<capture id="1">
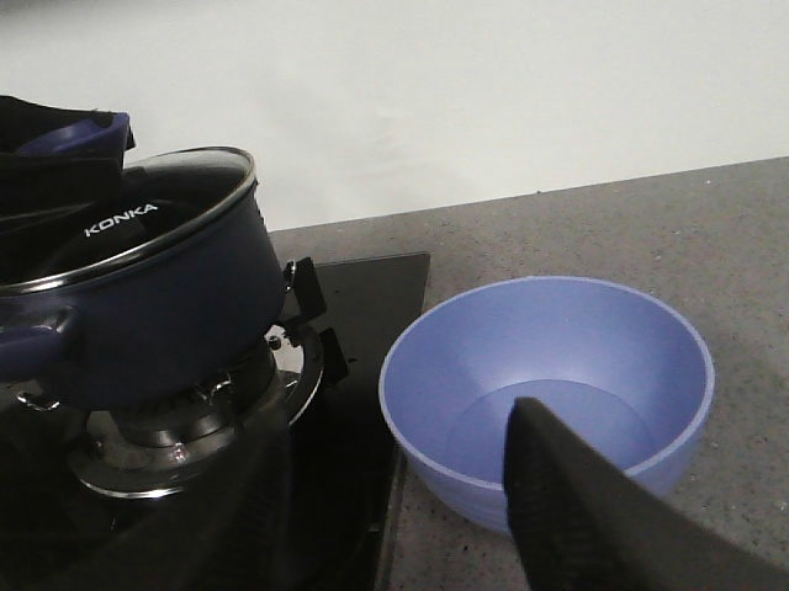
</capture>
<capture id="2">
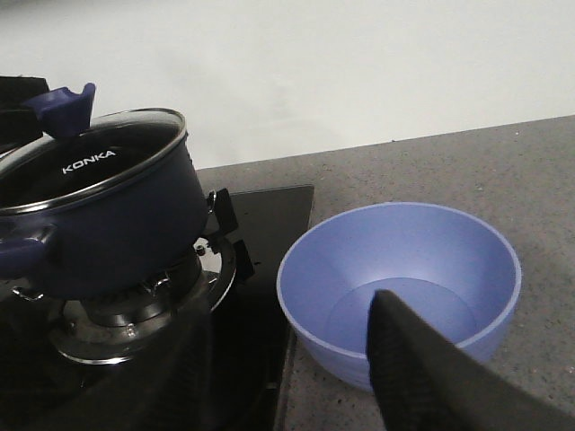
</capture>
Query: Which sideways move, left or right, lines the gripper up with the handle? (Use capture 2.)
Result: left
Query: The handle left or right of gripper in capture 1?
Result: left
